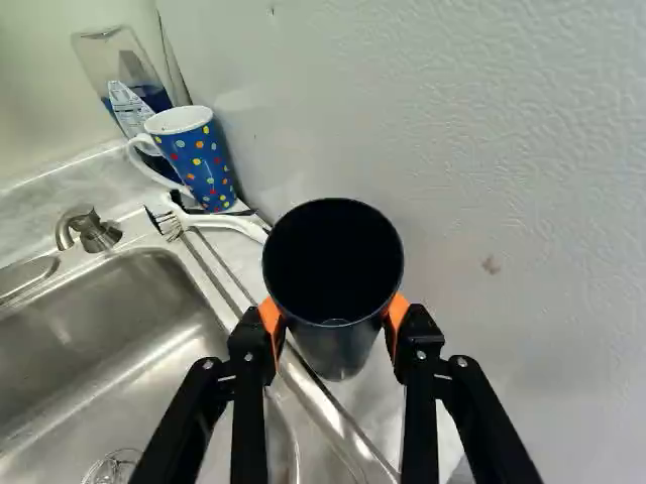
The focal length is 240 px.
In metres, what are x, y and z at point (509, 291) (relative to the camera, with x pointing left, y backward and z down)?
(-0.102, -0.137, 0.023)

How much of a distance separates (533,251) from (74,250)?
0.555 meters

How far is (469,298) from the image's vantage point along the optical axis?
0.163m

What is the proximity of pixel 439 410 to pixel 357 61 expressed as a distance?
0.950 ft

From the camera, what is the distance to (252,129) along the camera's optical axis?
0.279 meters

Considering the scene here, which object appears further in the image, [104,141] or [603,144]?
[104,141]

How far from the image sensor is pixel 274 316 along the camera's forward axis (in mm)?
145

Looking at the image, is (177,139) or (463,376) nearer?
(463,376)

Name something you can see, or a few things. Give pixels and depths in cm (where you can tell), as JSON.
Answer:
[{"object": "polka-dot mug", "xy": [206, 166], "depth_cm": 34.8}, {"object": "sink", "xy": [122, 343], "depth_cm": 41.5}, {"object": "dark cup", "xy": [333, 258]}]

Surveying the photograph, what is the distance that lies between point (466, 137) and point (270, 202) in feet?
0.960

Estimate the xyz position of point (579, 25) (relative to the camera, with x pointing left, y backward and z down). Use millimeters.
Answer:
(-77, -69, -71)

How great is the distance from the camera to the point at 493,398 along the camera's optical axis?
3.95 inches

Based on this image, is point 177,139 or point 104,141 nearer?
point 177,139

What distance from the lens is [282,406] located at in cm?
23.3

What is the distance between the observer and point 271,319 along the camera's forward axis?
142mm

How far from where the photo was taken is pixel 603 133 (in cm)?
7.8

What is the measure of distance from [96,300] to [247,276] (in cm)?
25.2

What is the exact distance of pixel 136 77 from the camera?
1.035ft
